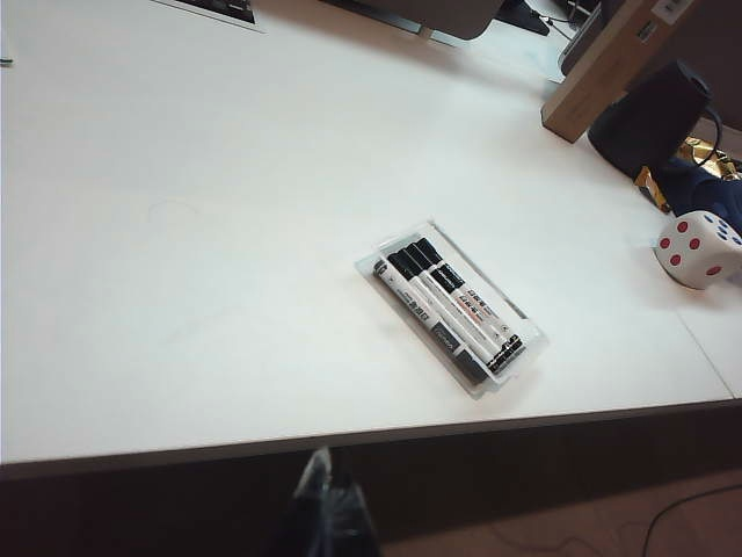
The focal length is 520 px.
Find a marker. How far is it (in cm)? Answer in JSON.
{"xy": [467, 362], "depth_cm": 46.1}
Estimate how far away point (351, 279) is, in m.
0.48
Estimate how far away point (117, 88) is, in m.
0.50
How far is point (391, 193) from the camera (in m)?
0.59
